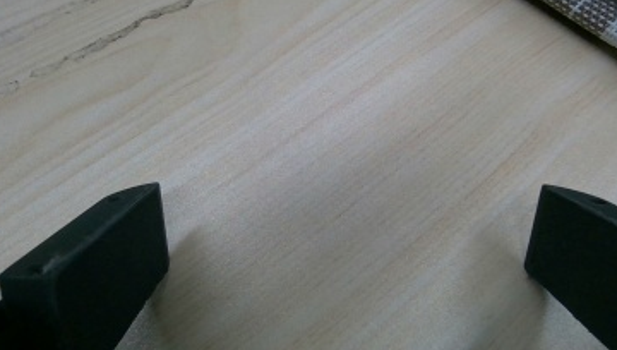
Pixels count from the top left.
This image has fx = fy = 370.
The spot at pixel column 352, row 67 lies at roughly 0.126 m from the camera.
For the spot at pixel column 136, row 258 versus the spot at pixel column 513, row 48, the deeper object is the spot at pixel column 513, row 48.
Looking through the camera, the spot at pixel column 587, row 103 is about 0.118 m away.
From where the picture was taken, the spot at pixel column 235, row 278 is about 0.097 m away.
The estimated depth of the spot at pixel column 379, row 45 from the camera is 0.131 m.
In camera coordinates, the spot at pixel column 383, row 124 has a depth of 0.116 m.
